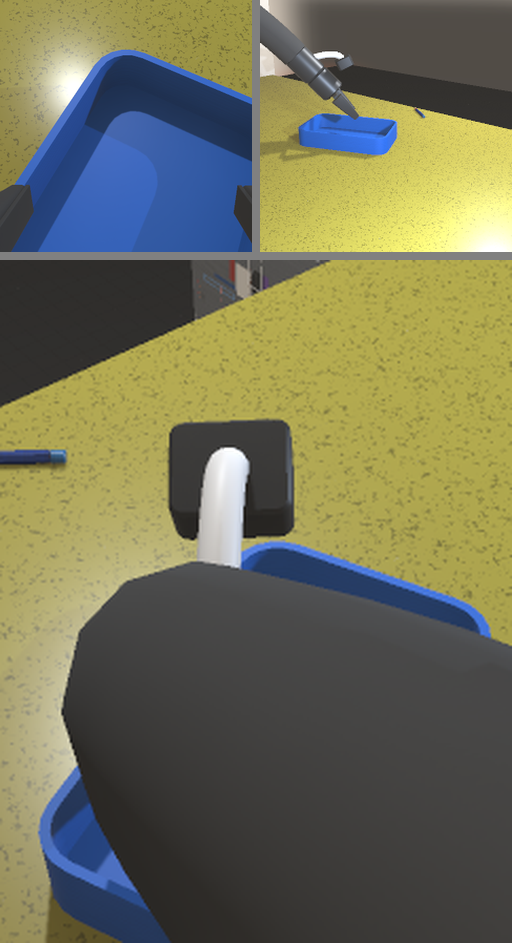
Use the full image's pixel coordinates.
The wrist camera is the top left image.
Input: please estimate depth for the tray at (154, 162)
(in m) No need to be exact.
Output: Close to 0.17m.
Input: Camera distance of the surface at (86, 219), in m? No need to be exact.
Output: It's 0.16m away.
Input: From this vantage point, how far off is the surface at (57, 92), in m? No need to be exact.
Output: That's 0.19m.
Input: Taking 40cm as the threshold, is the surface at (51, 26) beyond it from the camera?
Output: No.
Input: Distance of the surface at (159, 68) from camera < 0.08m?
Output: No.
